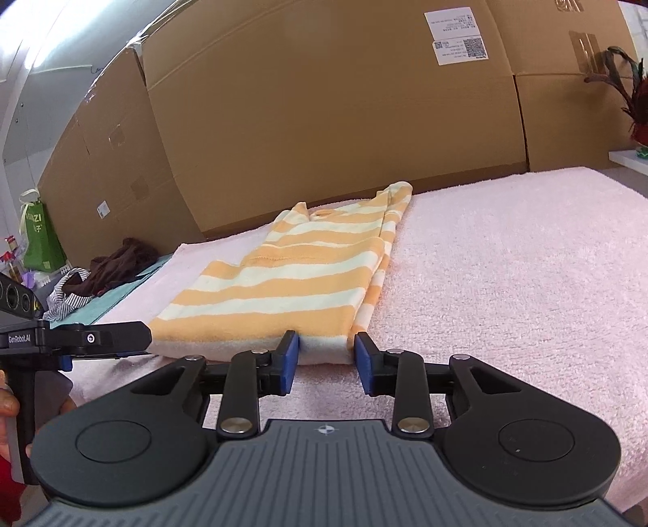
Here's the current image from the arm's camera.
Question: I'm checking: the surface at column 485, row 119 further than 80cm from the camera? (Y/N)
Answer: N

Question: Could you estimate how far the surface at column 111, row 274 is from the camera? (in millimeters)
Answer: 644mm

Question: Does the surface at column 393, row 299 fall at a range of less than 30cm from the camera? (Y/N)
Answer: Y

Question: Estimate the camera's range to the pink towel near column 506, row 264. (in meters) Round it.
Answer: 0.19m

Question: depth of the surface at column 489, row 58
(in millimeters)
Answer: 315mm

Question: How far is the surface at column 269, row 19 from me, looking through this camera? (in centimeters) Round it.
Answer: 37cm

